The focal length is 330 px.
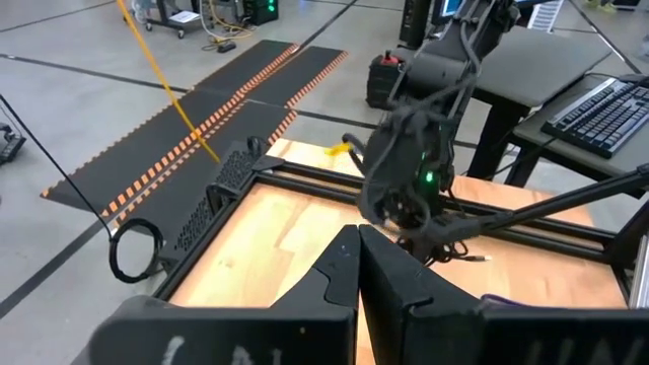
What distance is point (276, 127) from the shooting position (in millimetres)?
2511

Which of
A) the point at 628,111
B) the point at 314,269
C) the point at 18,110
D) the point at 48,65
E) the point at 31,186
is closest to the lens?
the point at 314,269

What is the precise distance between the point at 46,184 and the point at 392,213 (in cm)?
237.0

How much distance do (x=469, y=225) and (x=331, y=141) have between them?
6.806ft

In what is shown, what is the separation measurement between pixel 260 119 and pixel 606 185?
234.8 centimetres

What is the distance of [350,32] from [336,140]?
2486mm

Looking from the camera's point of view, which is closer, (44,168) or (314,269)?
(314,269)

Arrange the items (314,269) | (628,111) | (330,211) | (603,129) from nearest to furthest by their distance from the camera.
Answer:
1. (314,269)
2. (330,211)
3. (603,129)
4. (628,111)

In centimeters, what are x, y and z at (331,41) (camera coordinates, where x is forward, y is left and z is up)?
(399.2, -5.1, 176.3)

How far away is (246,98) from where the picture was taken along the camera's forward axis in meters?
2.828

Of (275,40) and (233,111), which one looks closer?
(233,111)

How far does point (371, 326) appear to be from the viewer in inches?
3.33

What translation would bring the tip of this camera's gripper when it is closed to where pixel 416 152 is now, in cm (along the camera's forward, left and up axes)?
(22.7, -8.1, 5.3)

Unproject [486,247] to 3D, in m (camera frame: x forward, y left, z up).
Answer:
(0.625, -0.305, -0.119)

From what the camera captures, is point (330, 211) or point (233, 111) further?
point (233, 111)

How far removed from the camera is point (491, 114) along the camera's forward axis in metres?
0.871

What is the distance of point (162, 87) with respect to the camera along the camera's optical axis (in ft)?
9.625

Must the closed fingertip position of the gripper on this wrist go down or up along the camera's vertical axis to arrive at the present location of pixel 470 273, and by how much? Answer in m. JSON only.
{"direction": "down", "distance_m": 0.137}

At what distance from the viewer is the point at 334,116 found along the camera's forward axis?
8.730 feet

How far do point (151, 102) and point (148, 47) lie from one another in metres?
1.385

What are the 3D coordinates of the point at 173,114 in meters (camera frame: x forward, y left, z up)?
(2.603, 1.218, 0.571)

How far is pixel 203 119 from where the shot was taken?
8.417ft

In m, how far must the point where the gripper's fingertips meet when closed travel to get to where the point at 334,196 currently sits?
0.598

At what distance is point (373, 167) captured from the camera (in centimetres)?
35.3

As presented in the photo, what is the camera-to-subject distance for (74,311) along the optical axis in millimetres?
1377

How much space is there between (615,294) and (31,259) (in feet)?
7.128

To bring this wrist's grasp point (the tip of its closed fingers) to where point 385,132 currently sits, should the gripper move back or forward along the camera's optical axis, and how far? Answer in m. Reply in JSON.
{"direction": "forward", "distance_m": 0.230}
